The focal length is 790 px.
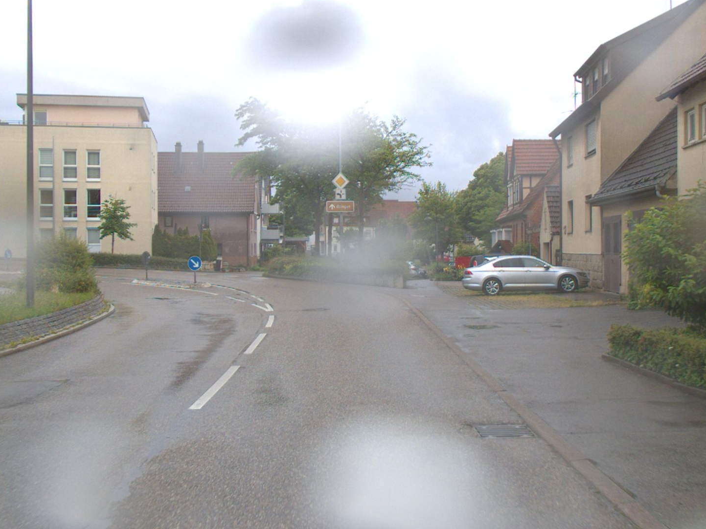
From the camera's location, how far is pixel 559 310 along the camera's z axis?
19296mm

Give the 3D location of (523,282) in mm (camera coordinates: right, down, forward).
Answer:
(6430, 632, 29886)

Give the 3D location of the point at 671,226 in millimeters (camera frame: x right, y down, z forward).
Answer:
(4137, -471, 10297)

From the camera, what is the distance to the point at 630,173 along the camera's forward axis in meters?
26.7

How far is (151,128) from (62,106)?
675 cm

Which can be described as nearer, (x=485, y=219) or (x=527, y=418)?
(x=527, y=418)

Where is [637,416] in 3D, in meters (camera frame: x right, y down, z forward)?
(2.63, 1.34, 7.33)

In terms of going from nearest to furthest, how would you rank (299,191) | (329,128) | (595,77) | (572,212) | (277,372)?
(277,372), (595,77), (572,212), (329,128), (299,191)

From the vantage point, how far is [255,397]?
8.55 meters

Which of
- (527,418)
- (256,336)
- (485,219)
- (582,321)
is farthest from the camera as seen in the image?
(485,219)

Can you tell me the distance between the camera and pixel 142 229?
58780mm

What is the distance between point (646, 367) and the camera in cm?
972

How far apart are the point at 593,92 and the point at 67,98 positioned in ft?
131

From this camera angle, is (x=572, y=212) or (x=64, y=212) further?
(x=64, y=212)

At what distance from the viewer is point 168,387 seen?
29.8 feet

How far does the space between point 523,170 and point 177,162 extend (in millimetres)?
35127

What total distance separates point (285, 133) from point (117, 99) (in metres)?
21.7

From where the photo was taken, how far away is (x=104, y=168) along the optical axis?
58251 mm

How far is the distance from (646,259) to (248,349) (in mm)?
6159

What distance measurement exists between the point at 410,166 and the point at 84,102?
102ft

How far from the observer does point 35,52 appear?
55.0 ft

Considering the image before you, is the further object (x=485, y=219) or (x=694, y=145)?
(x=485, y=219)

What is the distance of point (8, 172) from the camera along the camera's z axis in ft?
187
